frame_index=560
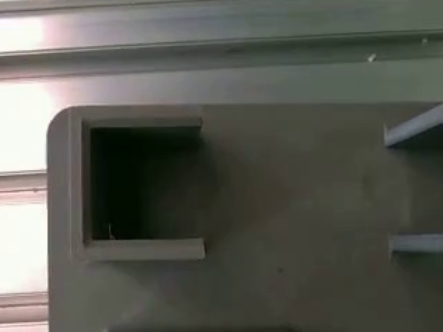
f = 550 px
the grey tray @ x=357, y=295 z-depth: 17.5 cm.
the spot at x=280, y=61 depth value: 19.1 cm.
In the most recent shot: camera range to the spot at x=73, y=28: 18.5 cm.
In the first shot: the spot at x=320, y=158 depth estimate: 18.0 cm.
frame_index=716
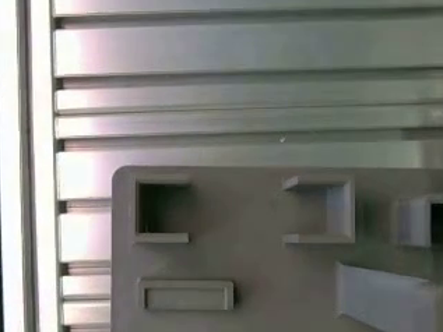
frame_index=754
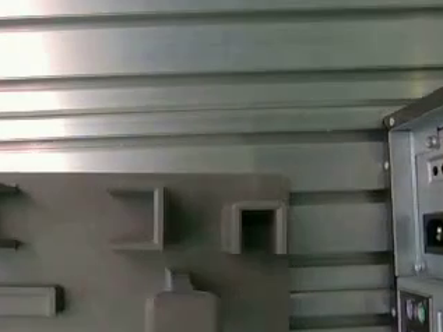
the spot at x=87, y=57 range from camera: 35.8 cm.
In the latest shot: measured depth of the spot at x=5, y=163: 34.6 cm.
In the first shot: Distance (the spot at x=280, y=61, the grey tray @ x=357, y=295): 8.0 cm.
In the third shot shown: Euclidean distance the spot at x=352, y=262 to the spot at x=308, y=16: 16.3 cm.
